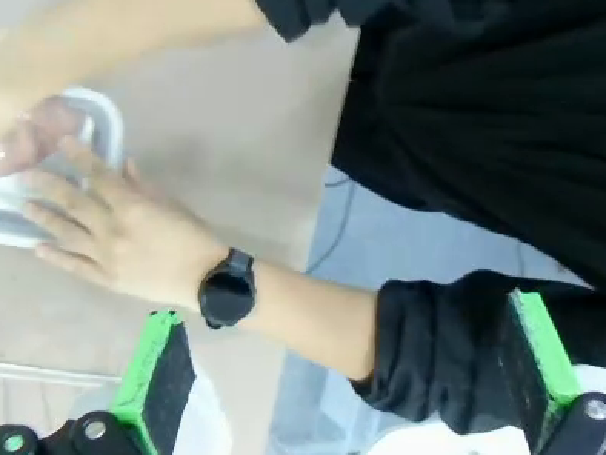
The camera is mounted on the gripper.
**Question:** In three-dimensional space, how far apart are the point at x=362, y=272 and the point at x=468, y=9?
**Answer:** 148.8 centimeters

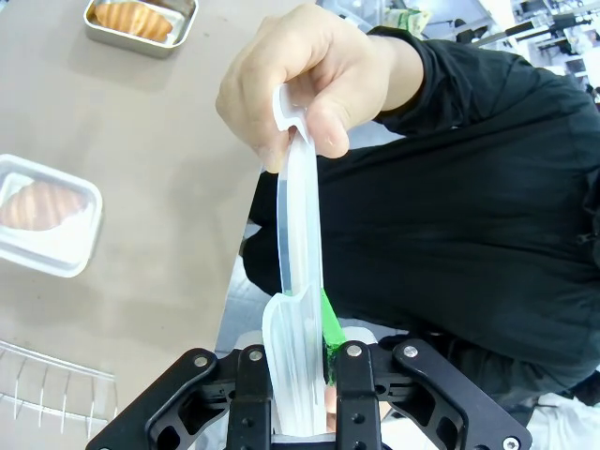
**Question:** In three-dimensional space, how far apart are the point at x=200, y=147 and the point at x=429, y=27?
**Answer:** 233.6 centimeters

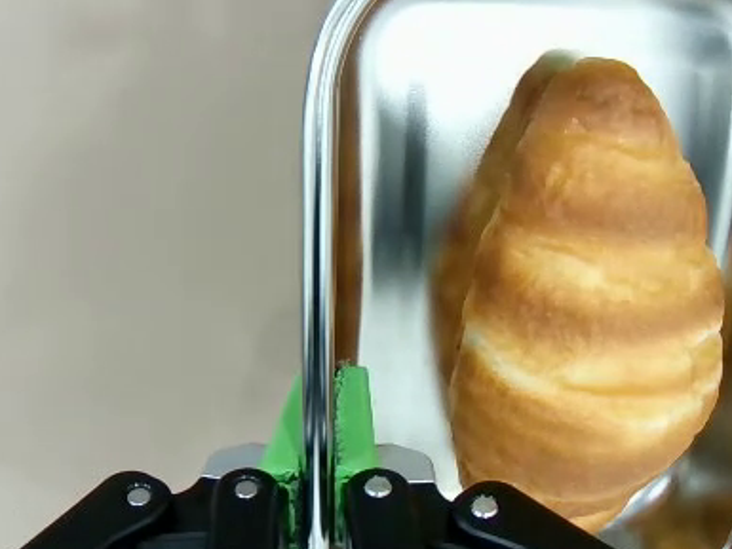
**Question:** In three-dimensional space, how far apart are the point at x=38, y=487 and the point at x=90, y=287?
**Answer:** 13.4 centimeters

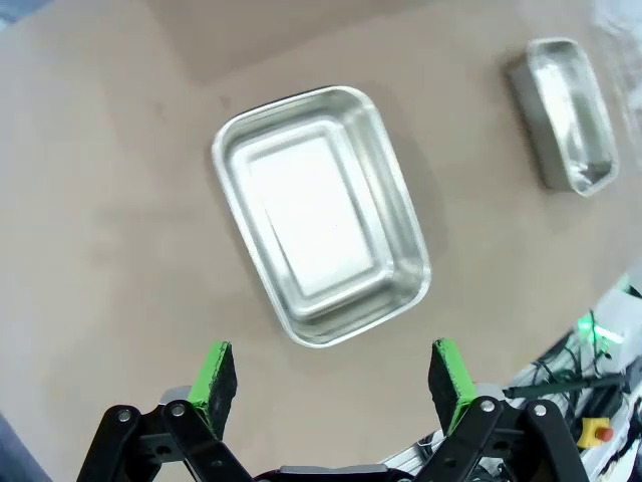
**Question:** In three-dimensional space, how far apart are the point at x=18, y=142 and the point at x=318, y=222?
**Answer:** 29.5 centimeters

